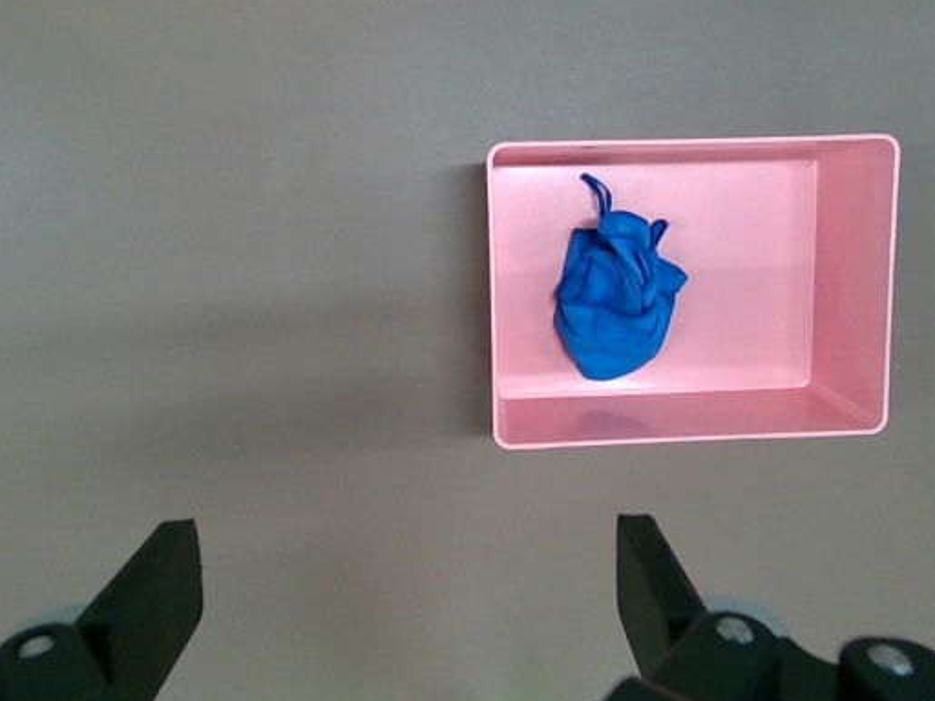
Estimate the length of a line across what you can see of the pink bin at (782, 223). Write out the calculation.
True size ~ 32.6 cm
Edge pixels: (492, 296), (892, 287)
Apparent size = sqrt((892 - 492)**2 + (296 - 287)**2) = 400 px
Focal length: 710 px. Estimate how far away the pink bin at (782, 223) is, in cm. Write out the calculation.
Depth = focal length * true size / apparent size = 710 * 32.6 / 400 = 57.9 cm
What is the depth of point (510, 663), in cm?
69.1
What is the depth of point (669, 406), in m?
0.633
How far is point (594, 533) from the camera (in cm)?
67.6
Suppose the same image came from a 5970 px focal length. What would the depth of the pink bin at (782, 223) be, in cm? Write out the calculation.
Depth = focal length * true size / apparent size = 5970 * 32.6 / 400 = 486.6 cm
